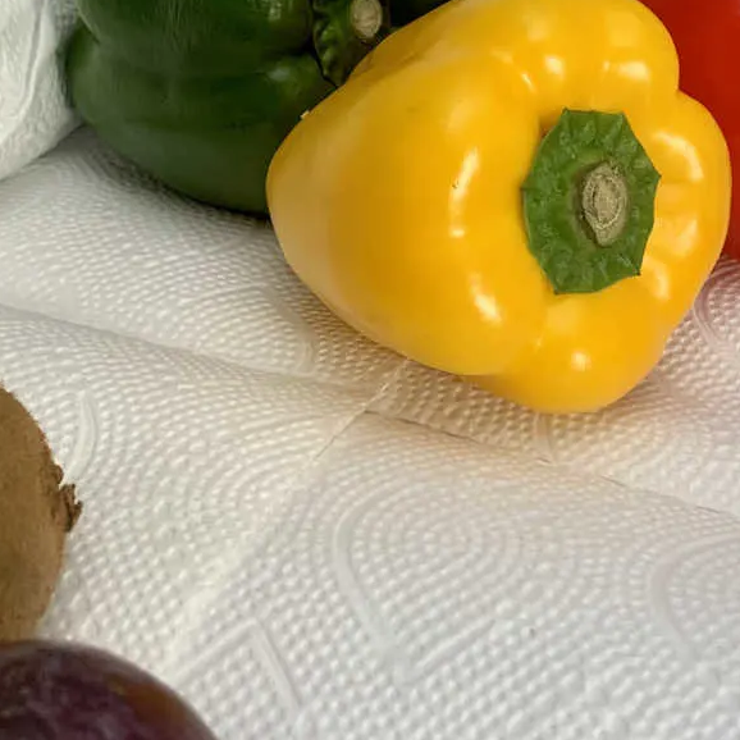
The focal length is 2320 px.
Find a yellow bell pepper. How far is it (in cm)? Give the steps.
Position in the image: (510, 193)
Endpoints: (269, 202), (727, 182)
Apparent size = √((727 − 269)² + (202 − 182)²) = 458 px
True size ≈ 8.0 cm
Distance from the camera = focal length × true size / apparent size = 2320 × 8.0 / 458 = 40.5 cm
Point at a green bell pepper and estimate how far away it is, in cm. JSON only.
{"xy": [238, 12], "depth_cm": 45.4}
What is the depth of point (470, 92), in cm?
40.3
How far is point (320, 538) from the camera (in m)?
0.370
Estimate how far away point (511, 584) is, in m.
0.362
